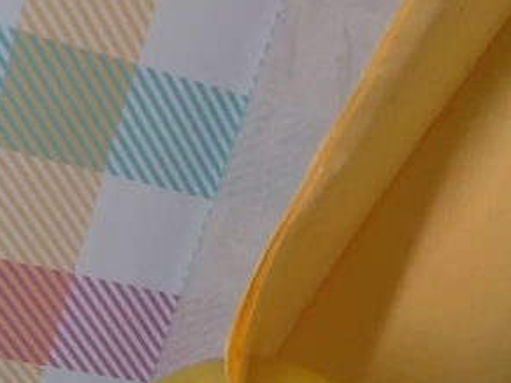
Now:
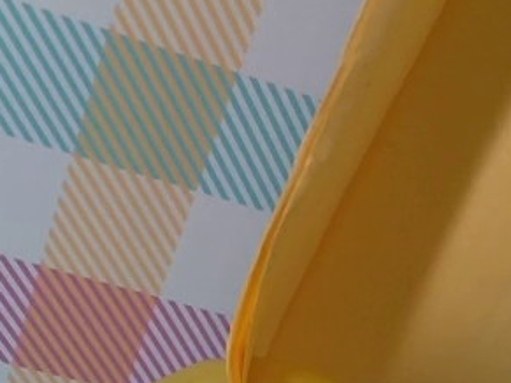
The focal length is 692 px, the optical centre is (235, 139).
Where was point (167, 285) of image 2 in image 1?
[81, 261]
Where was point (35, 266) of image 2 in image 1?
out of view
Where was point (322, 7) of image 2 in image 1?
[208, 4]
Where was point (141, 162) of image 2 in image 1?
[51, 149]
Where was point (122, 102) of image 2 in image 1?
[31, 95]
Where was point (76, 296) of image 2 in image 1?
out of view
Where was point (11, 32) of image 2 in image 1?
out of view
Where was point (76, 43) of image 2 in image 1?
out of view
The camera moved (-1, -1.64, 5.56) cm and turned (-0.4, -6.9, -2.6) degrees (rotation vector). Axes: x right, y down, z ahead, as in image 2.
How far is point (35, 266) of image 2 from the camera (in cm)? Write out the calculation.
In image 1: out of view, so can't triangulate
Depth by eye ≈ 48.5 cm
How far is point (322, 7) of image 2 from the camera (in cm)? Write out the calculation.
In image 1: (208, 4)
Lens distortion: small
Without the rotation = (208, 4) rotated by (0.4, 6.9, 2.6) degrees = (298, -1)
Disparity in x = 298 − 322 = -24 px
Pixels from centre = 298 − 235 = 63 px
Depth = (focal length × move right − pixels from centre × move ahead) / disparity = (692 × (-1) − 63 × 5.56) / (-24) = (-692 − 350.28) / (-24) = -1042.28 / (-24) = 43.4 cm
